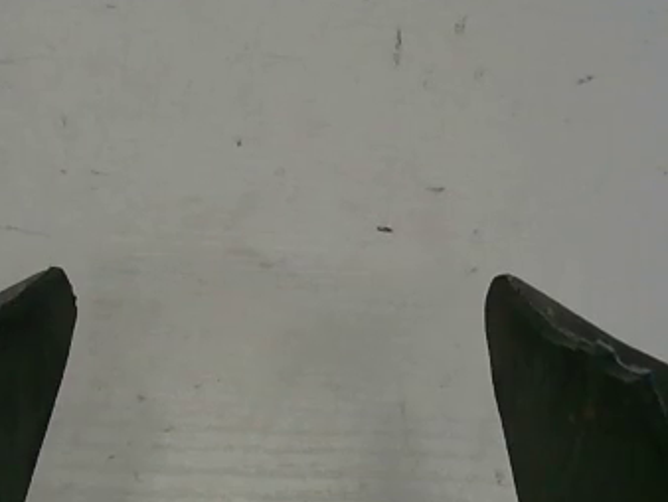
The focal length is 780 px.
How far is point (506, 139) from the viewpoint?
246 mm

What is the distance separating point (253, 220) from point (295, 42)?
0.225 ft

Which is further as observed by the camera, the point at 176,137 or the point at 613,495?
the point at 176,137

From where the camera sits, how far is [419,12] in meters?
0.27

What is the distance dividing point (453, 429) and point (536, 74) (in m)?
0.12

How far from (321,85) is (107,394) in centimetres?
11.6

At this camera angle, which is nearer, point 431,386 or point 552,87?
point 431,386

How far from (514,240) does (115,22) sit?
0.15m

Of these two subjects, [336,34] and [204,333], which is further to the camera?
[336,34]

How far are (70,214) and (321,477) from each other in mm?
101

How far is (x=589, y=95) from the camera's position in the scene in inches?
10.14

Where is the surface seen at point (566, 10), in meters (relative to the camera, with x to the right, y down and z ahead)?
(0.083, -0.086, 0.273)

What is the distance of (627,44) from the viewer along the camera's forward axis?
0.884ft

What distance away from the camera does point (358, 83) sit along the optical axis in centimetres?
25.0

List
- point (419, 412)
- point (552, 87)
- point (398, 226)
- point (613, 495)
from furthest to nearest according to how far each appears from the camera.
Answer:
point (552, 87) > point (398, 226) > point (419, 412) > point (613, 495)

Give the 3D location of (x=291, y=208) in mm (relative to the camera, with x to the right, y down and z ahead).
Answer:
(-13, -13, 227)

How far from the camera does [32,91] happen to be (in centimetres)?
23.5

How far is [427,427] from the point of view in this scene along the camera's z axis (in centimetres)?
20.4

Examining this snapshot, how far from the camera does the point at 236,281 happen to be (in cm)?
21.6

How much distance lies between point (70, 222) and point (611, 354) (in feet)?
0.53

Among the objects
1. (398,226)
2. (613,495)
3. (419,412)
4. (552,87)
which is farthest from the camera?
(552,87)

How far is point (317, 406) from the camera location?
8.02 inches

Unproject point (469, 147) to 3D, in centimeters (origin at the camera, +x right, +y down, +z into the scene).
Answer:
(4.2, -3.3, 24.4)
